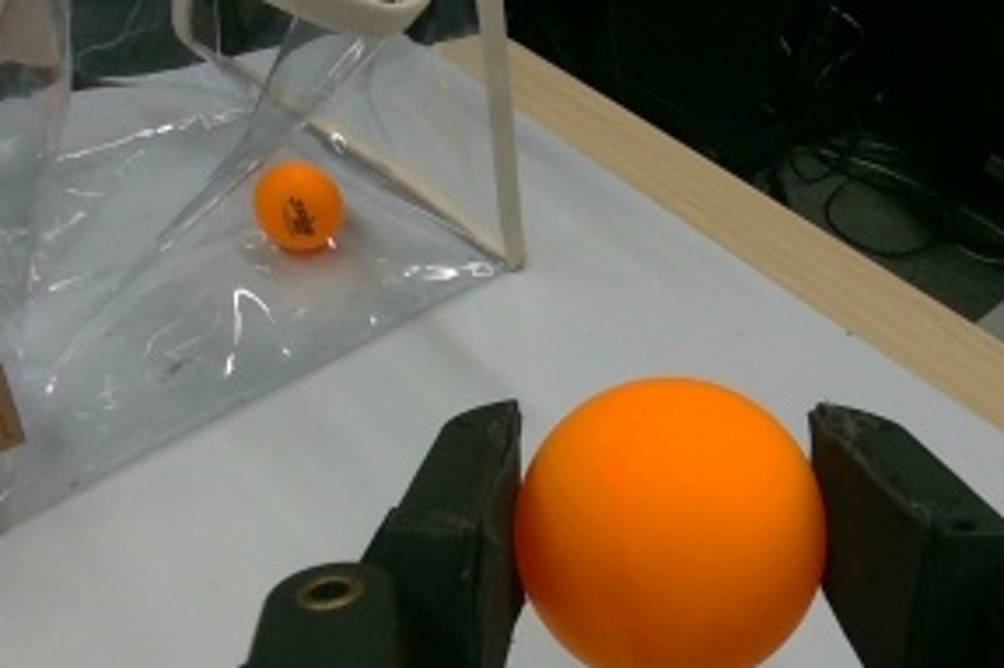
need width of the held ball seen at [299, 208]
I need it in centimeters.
4.0 cm
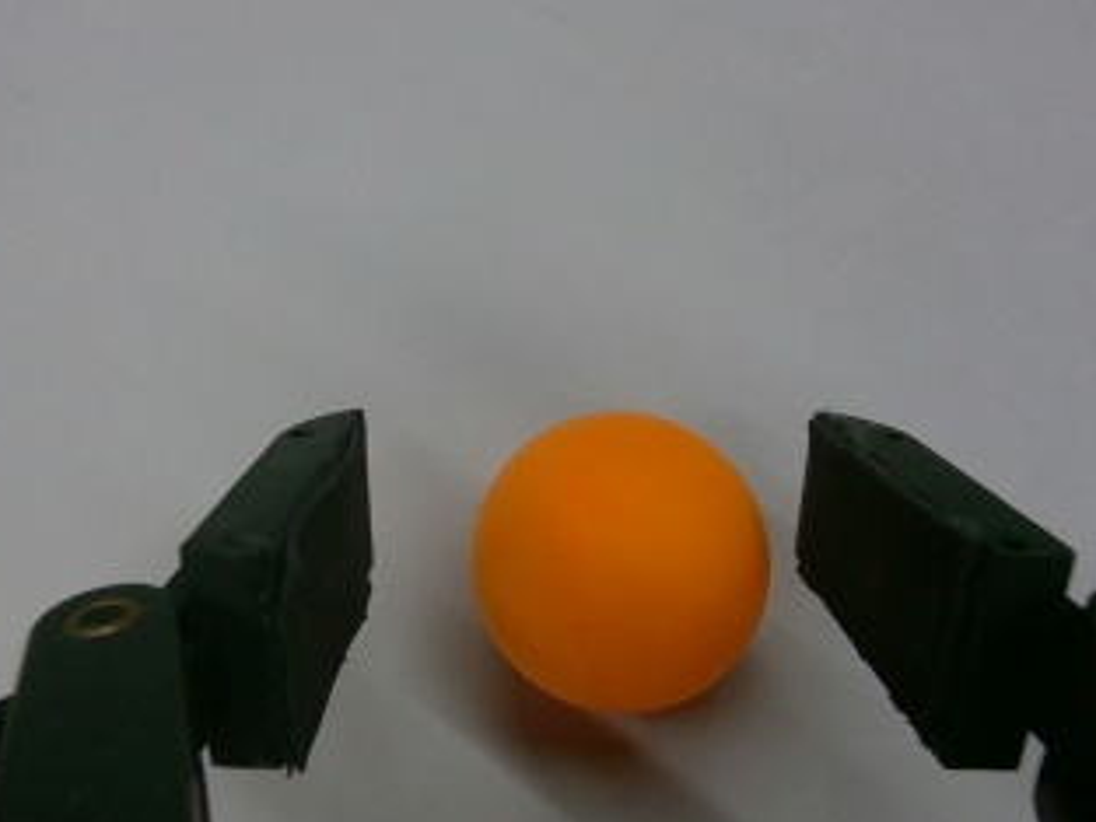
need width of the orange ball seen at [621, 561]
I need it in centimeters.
3.7 cm
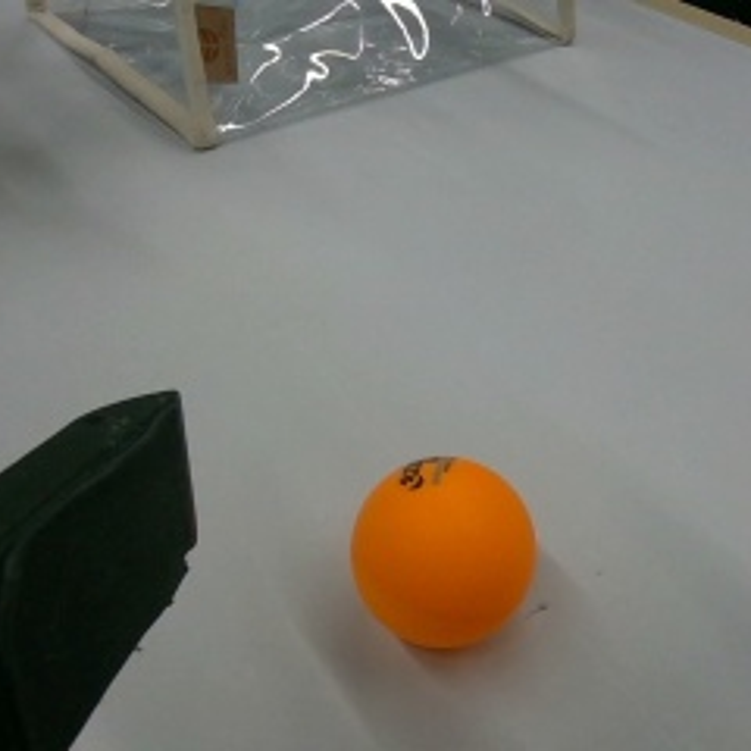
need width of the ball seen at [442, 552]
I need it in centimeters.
3.8 cm
